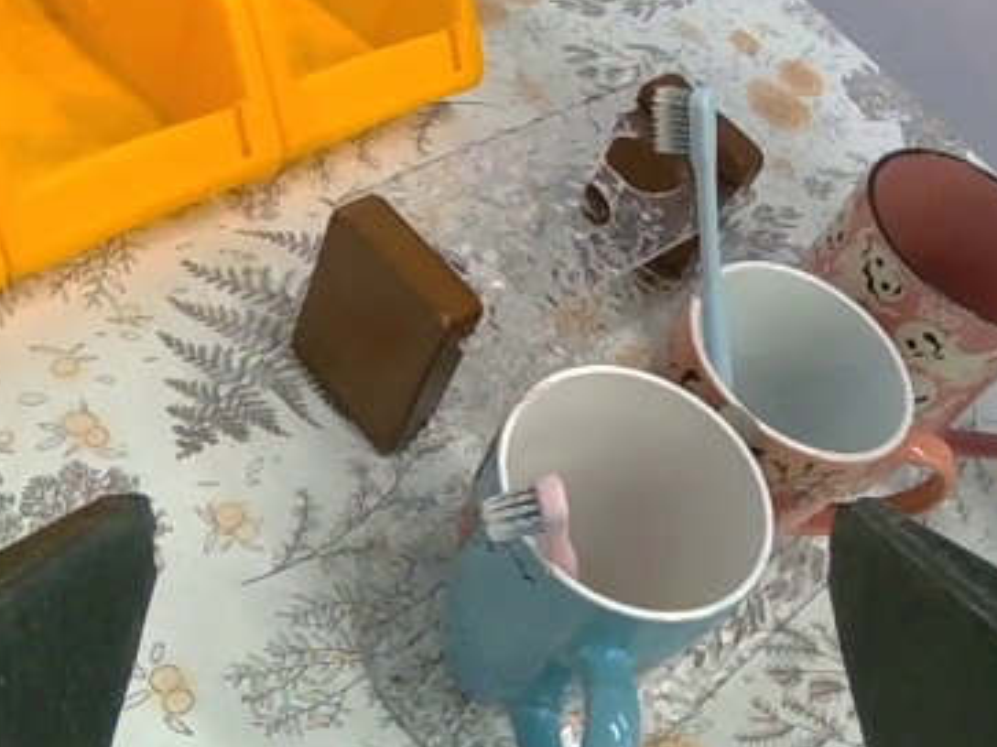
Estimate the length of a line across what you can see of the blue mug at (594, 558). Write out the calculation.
Real size ≈ 10.8 cm
Edge pixels: (503, 703), (695, 399)
Size in the image = √((695 - 503)² + (703 - 399)²) = 360 px
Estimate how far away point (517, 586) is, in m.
0.315
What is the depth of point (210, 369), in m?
0.433
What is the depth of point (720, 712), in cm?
42.0
